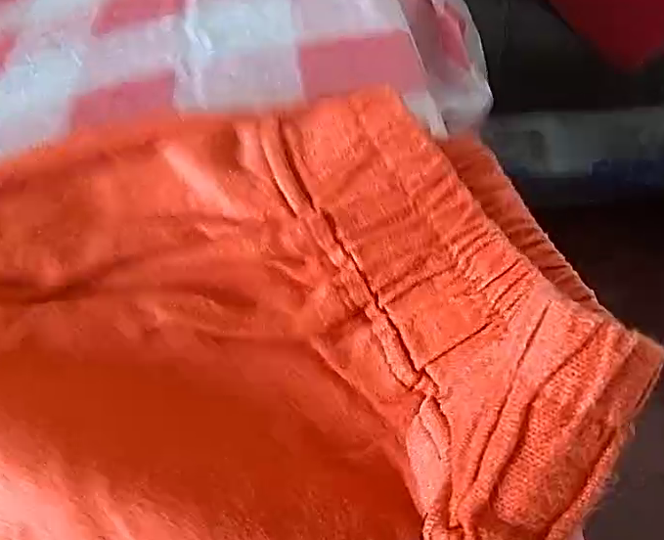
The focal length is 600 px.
Compare the orange pants at column 82, row 443 with the point at column 638, row 17: which one is closer to the camera? Answer: The orange pants at column 82, row 443
Which one is less deep in the scene, the point at column 169, row 150 or the point at column 99, row 521? Answer: The point at column 99, row 521
